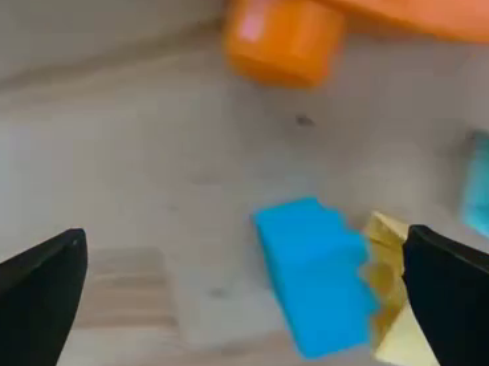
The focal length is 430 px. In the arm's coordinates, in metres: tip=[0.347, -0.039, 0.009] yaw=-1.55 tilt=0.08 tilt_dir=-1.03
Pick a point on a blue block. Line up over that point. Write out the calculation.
Blue block: pixel (314, 275)
Spot straight below the gripper: (231, 207)
Error right in the picture ≈ 0.017 m
Error up in the picture ≈ -0.006 m
Picture right, in the arm's axes = (cos(yaw), sin(yaw)) = (cos(-1.55), sin(-1.55)) = (0.021, -1.000)
Picture up, in the arm's axes = (-sin(yaw), cos(yaw)) = (1.000, 0.021)
Move = error right · picture right + error up · picture up = 0.017 · (0.021, -1.000) + (-0.006) · (1.000, 0.021) = (-0.006, -0.017) m
New position = tip + move = (0.347, -0.039) + (-0.006, -0.017) = (0.341, -0.056) m
Length of the move = √((-0.006)² + (-0.017)²) = 0.018 m
Lined up before the move (within 0.02 m)? 0.018 < 0.02, so yes
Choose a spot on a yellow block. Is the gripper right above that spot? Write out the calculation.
Yellow block: pixel (395, 312)
Spot straight below the gripper: (231, 207)
Error right in the picture ≈ 0.039 m
Error up in the picture ≈ -0.019 m
Picture right, in the arm's axes = (cos(yaw), sin(yaw)) = (cos(-1.55), sin(-1.55)) = (0.021, -1.000)
Picture up, in the arm's axes = (-sin(yaw), cos(yaw)) = (1.000, 0.021)
Move = error right · picture right + error up · picture up = 0.039 · (0.021, -1.000) + (-0.019) · (1.000, 0.021) = (-0.018, -0.039) m
New position = tip + move = (0.347, -0.039) + (-0.018, -0.039) = (0.329, -0.078) m
Length of the move = √((-0.018)² + (-0.039)²) = 0.043 m
Lined up (within 0.02 m)? 0.043 ≥ 0.02, so no
